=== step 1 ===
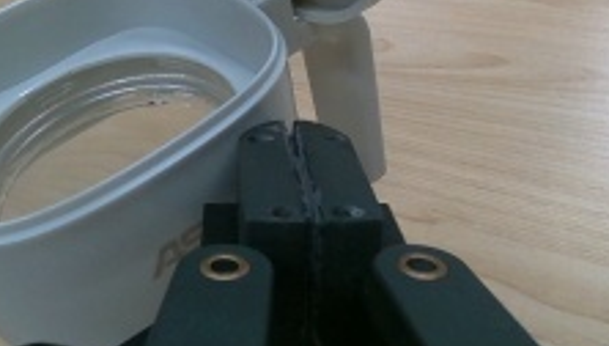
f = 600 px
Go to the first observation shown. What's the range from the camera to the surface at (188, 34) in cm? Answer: 14.1
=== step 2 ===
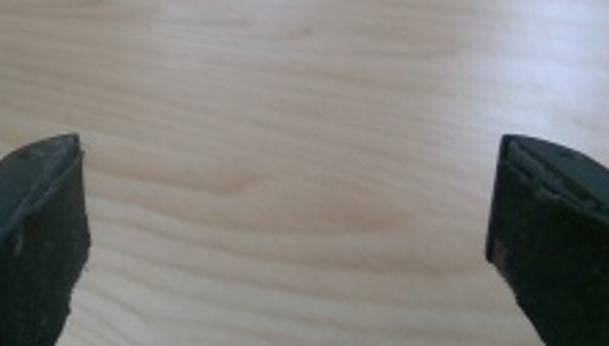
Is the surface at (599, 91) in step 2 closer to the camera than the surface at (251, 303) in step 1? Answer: no
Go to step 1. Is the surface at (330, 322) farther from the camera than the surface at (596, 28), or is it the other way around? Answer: surface at (596, 28)
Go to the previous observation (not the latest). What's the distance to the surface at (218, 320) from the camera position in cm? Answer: 6.3
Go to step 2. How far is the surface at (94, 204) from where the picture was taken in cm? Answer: 20.7
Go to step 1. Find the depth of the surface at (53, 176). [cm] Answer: 24.1
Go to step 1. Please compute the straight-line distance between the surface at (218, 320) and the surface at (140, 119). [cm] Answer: 21.3
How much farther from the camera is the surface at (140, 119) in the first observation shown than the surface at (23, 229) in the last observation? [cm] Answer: 19.1
